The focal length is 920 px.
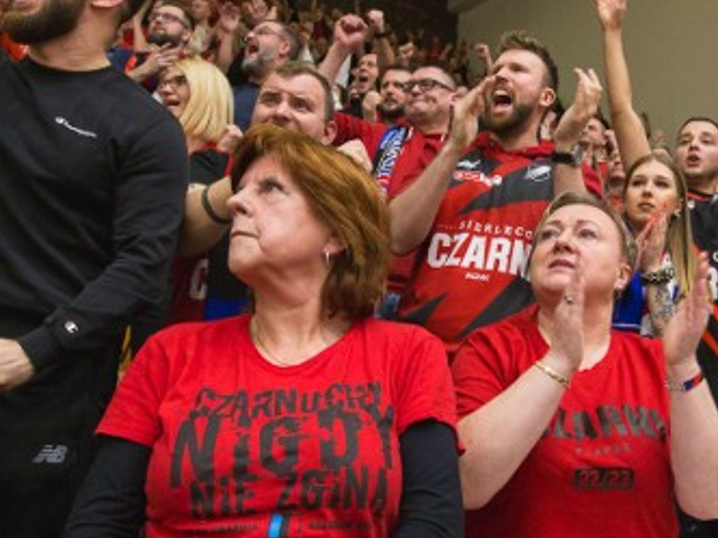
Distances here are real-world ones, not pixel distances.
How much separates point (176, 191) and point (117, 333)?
31 centimetres

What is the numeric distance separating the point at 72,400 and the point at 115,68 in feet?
2.43

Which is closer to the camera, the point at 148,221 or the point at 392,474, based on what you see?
the point at 392,474

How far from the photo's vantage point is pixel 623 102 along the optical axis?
2.96 meters

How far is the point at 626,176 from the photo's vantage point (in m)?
2.63

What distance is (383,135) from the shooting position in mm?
3531

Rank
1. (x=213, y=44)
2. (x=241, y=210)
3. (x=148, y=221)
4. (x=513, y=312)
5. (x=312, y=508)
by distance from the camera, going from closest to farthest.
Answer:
(x=312, y=508), (x=241, y=210), (x=148, y=221), (x=513, y=312), (x=213, y=44)

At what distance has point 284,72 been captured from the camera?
253cm

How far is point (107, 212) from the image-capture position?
78.2 inches

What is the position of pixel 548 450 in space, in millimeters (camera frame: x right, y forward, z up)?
(340, 1620, -325)

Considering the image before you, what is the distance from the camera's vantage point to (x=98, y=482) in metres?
1.43

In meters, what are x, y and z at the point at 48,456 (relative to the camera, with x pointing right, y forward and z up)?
(-0.54, 1.79, -0.34)

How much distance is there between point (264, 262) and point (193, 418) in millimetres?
273

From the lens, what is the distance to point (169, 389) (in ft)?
4.83

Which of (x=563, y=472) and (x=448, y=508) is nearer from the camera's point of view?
(x=448, y=508)

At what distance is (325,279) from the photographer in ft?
5.18

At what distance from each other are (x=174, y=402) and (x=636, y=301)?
4.51ft

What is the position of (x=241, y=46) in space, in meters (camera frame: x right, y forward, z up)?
(-0.94, 8.08, 1.88)

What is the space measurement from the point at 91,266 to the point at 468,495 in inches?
35.7

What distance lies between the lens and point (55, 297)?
1.87 m

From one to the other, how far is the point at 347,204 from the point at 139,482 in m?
0.54

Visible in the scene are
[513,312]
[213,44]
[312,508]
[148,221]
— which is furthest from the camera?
[213,44]

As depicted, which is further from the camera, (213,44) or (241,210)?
(213,44)
